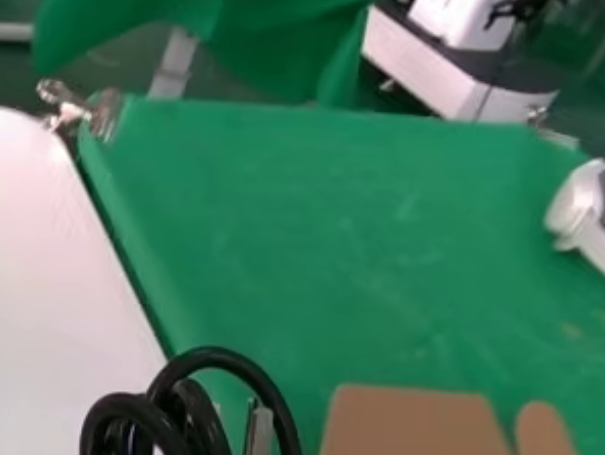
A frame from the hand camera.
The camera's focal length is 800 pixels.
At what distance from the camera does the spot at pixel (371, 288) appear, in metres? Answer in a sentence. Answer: The spot at pixel (371, 288) lies at roughly 0.579 metres from the camera.
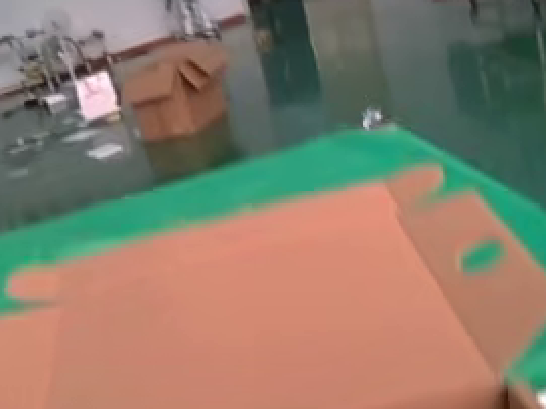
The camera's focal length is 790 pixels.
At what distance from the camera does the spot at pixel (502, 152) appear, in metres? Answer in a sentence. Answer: The spot at pixel (502, 152) lies at roughly 3.188 metres from the camera.
